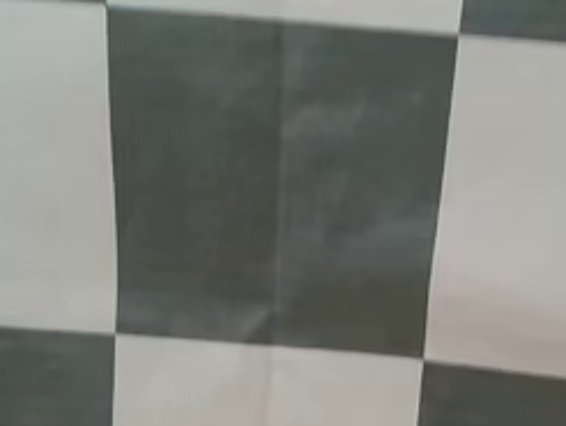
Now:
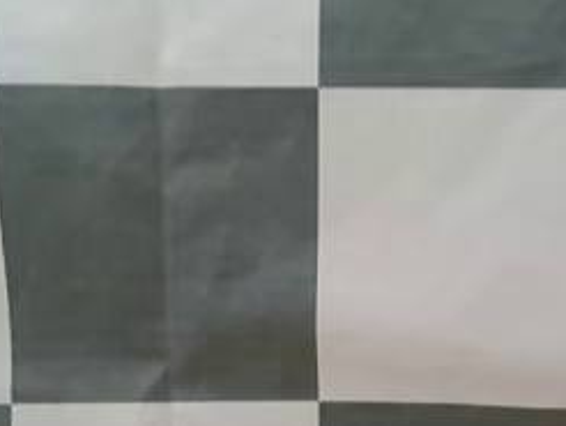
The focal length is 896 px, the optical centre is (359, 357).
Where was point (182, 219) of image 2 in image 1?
[299, 165]
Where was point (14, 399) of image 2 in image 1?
[119, 330]
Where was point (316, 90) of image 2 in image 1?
[455, 38]
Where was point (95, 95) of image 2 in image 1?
[216, 25]
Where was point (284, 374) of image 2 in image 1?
[390, 331]
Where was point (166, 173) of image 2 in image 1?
[286, 114]
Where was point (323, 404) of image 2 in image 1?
[427, 363]
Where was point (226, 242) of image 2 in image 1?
[343, 193]
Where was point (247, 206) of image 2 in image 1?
[368, 156]
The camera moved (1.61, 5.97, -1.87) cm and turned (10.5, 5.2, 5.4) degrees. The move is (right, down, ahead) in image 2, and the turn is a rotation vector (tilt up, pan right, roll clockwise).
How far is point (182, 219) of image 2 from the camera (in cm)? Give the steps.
Same point in image 1: (299, 165)
Lens distortion: small
Corrected for the turn = (299, 165) rotated by (-10.5, -5.2, -5.4) degrees = (209, 341)
Parallax in y = 341 - 219 = 122 px
Pixels from centre = 341 - 357 = -16 px
Depth = (focal length * move down - pixels from centre * move ahead) / parallax = (896 * 5.97 - (-16) * (-1.87)) / 122 = (5349.12 - 29.92) / 122 = 5319.2 / 122 = 43.6 cm
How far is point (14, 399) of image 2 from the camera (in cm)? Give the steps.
Same point in image 1: (119, 330)
Lens distortion: small
Corrected for the turn = (119, 330) rotated by (-10.5, -5.2, -5.4) degrees = (32, 525)
Parallax in y = 525 - 399 = 126 px
Pixels from centre = 525 - 357 = 168 px
Depth = (focal length * move down - pixels from centre * move ahead) / parallax = (896 * 5.97 - 168 * (-1.87)) / 126 = (5349.12 - (-314.16)) / 126 = 5663.28 / 126 = 44.9 cm
